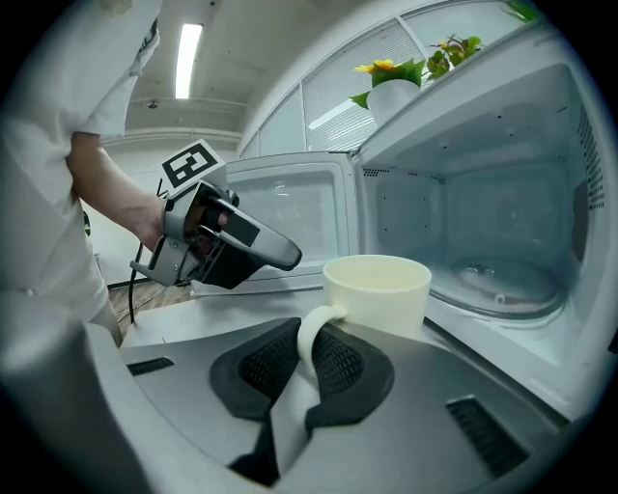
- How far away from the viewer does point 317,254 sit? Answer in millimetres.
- around 265 millimetres
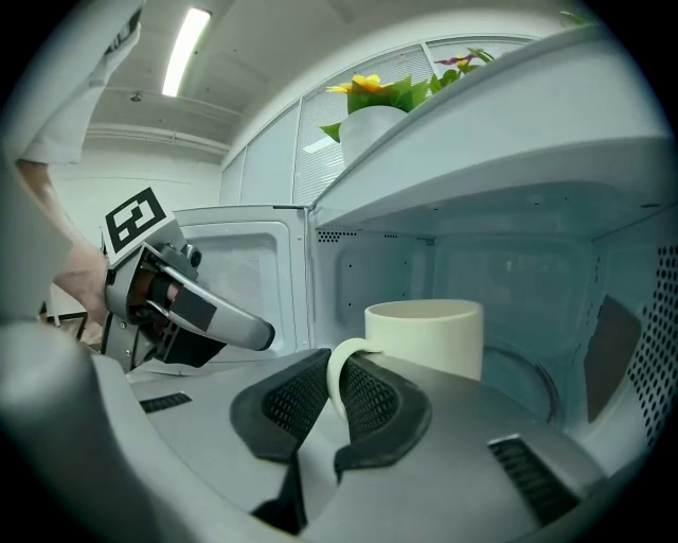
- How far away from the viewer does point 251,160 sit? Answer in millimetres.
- around 1513 millimetres
